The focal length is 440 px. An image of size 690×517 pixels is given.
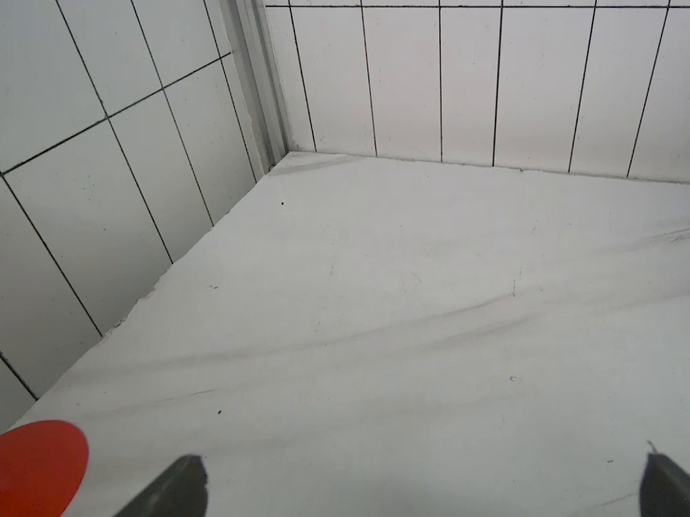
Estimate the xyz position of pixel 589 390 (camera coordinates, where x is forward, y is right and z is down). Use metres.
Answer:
(0.217, 0.127, 0.064)

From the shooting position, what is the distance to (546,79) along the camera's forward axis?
37.1 centimetres

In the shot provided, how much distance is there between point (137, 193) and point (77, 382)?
0.484 feet

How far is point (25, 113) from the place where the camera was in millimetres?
292

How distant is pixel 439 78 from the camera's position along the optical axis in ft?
1.35

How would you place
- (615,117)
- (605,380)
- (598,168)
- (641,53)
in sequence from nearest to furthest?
(605,380) → (641,53) → (615,117) → (598,168)

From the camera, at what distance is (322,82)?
461 mm

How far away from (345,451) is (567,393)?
11.5 cm

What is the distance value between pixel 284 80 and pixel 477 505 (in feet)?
1.37

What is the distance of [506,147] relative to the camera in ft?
1.38

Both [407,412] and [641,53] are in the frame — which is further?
[641,53]

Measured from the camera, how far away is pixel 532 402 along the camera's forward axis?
219 millimetres

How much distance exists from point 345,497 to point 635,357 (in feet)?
0.55

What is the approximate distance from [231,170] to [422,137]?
0.656 ft

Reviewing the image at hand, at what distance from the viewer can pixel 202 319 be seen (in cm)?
30.1

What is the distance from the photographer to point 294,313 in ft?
0.95

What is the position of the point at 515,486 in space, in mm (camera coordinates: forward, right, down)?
(192, 76, 93)

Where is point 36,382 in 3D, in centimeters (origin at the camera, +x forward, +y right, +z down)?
(32.1, -19.6, 7.3)

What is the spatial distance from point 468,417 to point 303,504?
0.279ft

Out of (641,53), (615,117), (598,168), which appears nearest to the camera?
(641,53)

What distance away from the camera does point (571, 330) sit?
0.25 meters

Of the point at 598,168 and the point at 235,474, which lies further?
the point at 598,168

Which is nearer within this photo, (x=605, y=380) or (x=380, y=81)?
(x=605, y=380)
